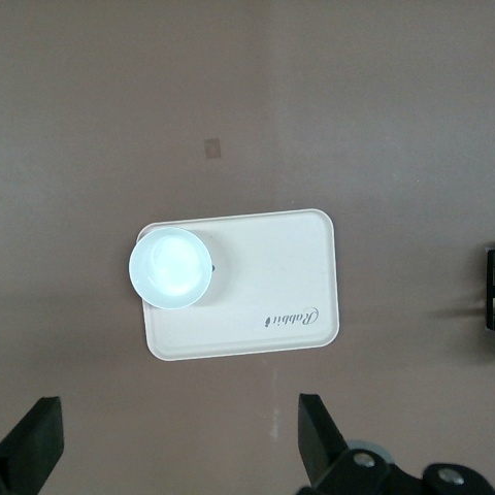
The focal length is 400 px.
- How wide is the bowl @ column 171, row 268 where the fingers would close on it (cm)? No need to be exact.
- 12 centimeters
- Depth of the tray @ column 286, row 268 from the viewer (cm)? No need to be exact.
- 63 centimeters
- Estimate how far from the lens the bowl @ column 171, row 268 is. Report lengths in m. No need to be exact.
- 0.61 meters
